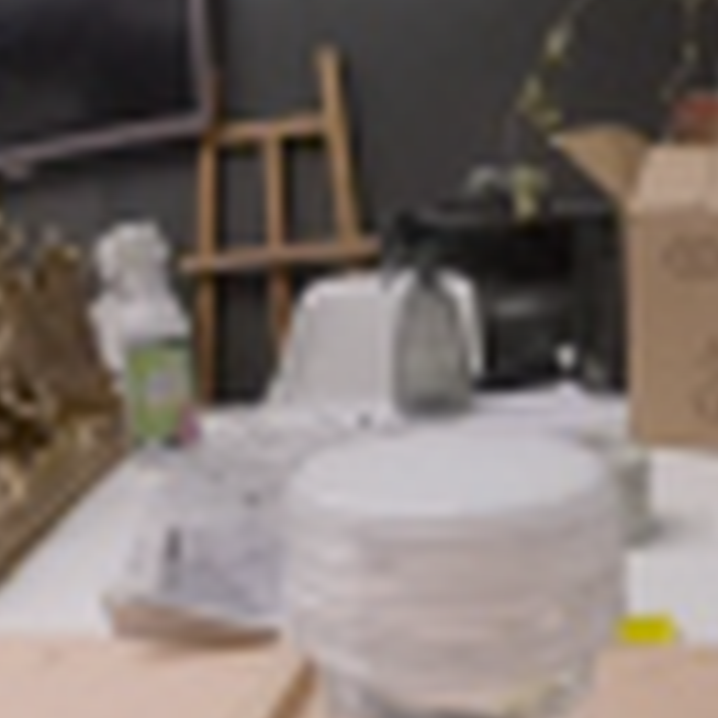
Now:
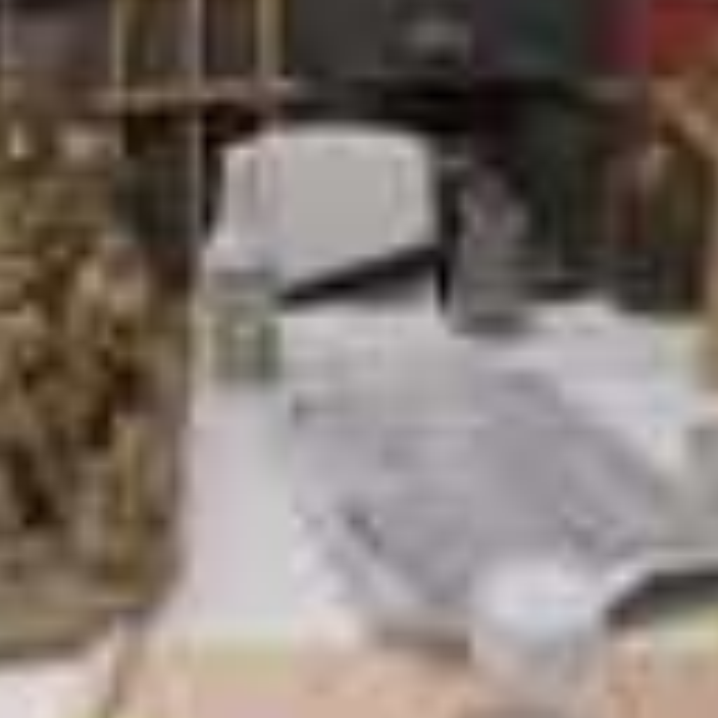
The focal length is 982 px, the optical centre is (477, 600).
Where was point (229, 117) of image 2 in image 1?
[310, 275]
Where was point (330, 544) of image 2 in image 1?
[135, 558]
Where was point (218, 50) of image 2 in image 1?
[297, 211]
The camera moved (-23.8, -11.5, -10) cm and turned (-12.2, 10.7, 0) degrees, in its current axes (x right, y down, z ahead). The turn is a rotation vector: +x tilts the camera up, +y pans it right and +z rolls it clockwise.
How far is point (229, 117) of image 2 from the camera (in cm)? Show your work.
Match in image 1: (310, 275)
Lens distortion: too large to triangulate
Estimated depth ≈ 219.6 cm
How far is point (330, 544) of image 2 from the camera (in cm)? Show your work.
Match in image 1: (135, 558)
Lens distortion: too large to triangulate
Estimated depth ≈ 65.1 cm
